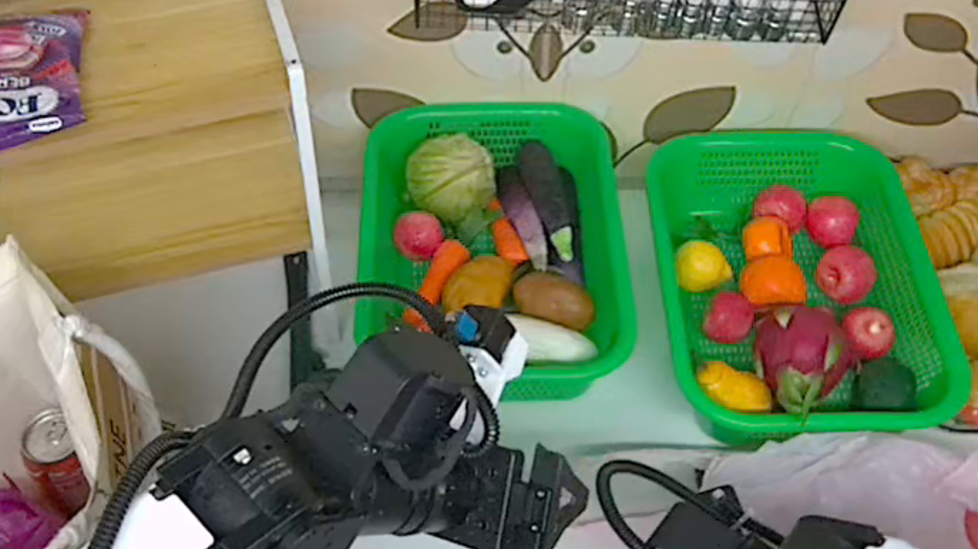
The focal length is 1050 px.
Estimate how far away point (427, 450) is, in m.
0.570
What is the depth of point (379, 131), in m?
1.166
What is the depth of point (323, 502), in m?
0.506
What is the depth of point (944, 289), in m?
1.046
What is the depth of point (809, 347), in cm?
96.5
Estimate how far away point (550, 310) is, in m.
1.043
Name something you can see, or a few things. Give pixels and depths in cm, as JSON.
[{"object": "yellow lemon", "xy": [701, 266], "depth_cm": 109.1}, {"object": "green cabbage", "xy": [451, 172], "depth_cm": 111.7}, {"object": "red apple", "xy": [847, 276], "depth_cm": 106.9}, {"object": "orange tangerine", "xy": [773, 279], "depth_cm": 106.2}]
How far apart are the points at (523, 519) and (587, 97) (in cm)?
64.6
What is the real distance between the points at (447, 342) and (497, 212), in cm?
58.0
